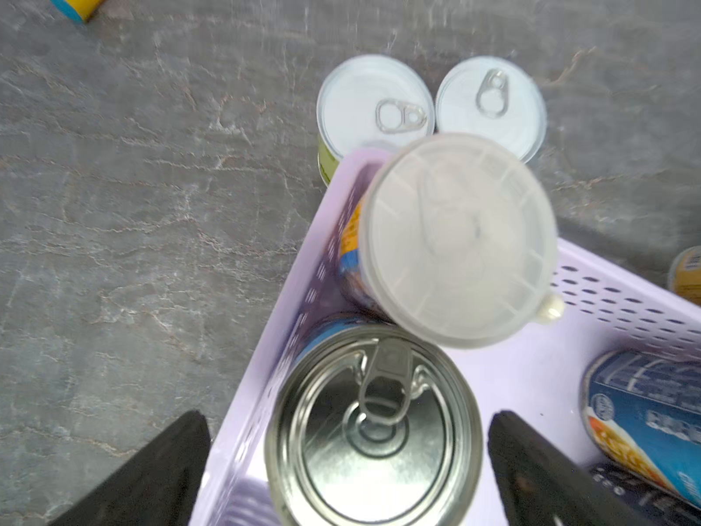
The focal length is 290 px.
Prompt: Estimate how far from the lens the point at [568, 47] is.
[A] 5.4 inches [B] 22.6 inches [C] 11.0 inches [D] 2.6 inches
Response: C

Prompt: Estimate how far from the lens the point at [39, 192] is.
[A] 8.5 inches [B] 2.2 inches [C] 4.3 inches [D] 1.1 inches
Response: A

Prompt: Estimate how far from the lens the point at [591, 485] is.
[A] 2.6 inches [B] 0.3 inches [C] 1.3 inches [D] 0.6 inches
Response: A

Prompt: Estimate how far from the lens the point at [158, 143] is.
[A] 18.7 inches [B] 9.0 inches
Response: B

